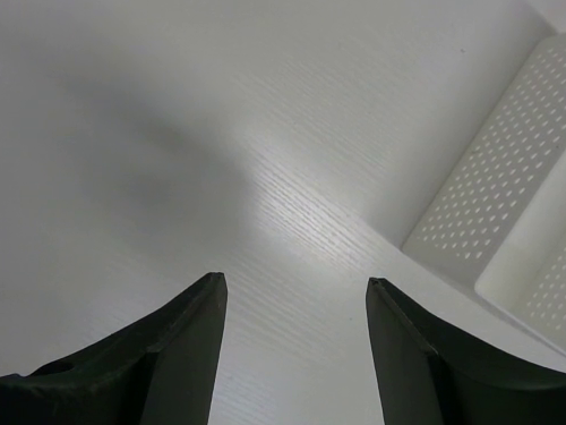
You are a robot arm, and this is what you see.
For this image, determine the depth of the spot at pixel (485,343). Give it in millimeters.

87 mm

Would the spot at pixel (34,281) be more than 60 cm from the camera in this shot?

No

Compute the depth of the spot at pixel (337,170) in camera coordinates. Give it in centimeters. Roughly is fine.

33 cm

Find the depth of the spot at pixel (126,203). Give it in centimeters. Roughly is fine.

30 cm

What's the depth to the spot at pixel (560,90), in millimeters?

283 mm

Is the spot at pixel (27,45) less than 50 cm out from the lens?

Yes

